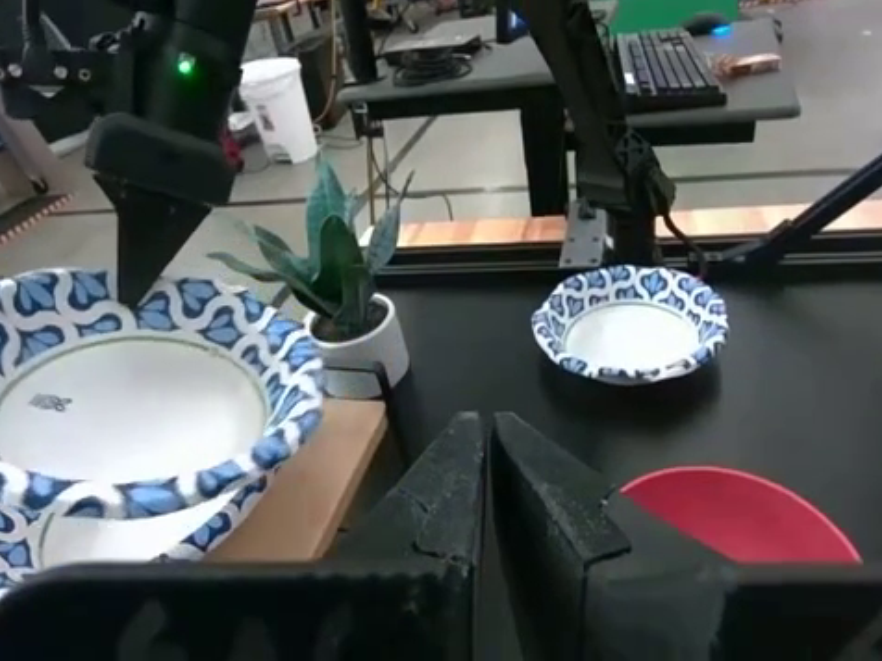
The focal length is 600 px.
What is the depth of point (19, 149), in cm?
440.0
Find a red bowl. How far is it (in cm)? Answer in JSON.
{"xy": [749, 519], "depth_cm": 39.4}
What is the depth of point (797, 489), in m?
0.454
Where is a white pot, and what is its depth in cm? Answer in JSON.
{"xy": [378, 347], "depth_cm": 61.0}
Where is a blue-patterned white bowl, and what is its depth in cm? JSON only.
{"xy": [630, 321], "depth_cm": 64.1}
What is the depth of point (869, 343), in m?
0.562
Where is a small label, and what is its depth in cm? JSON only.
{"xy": [49, 402], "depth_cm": 32.7}
